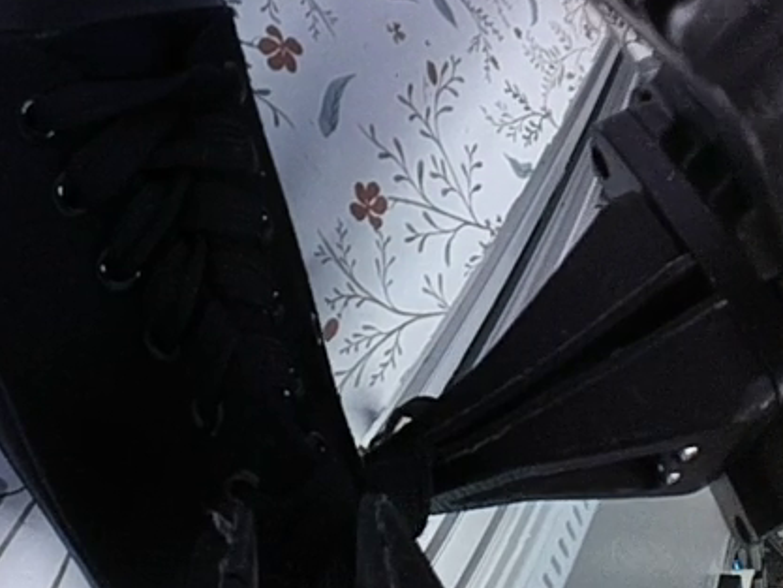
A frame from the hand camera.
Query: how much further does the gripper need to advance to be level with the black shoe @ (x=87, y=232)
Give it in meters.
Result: 0.040 m ahead.
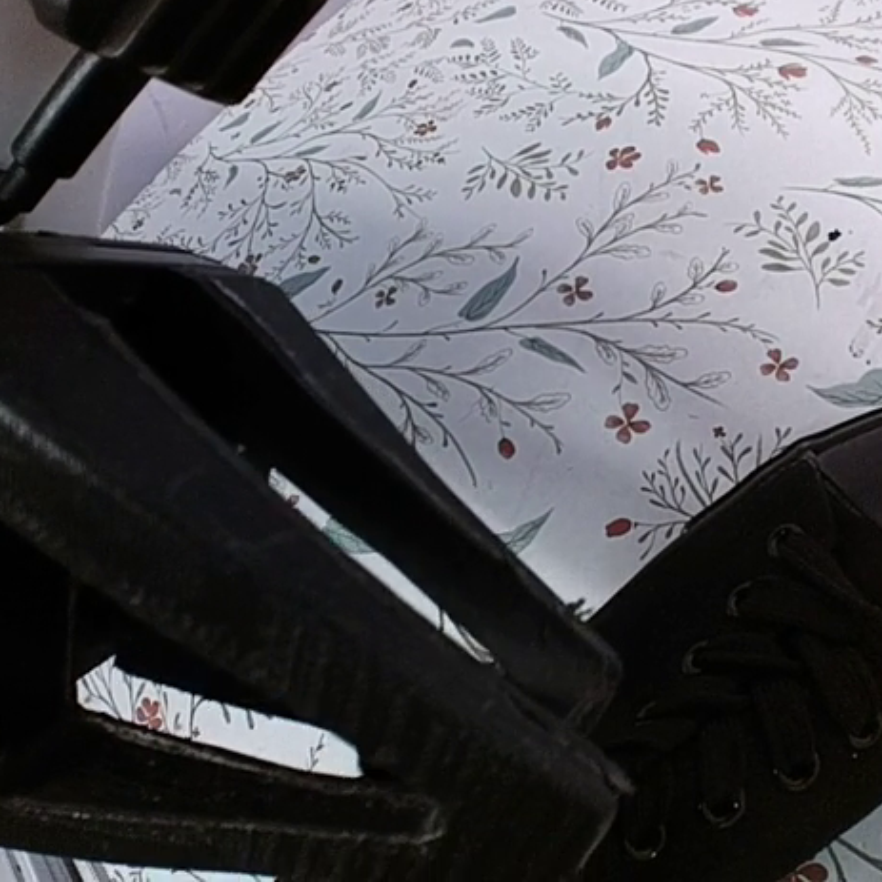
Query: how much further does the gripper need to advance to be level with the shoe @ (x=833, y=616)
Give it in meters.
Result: 0.022 m ahead.
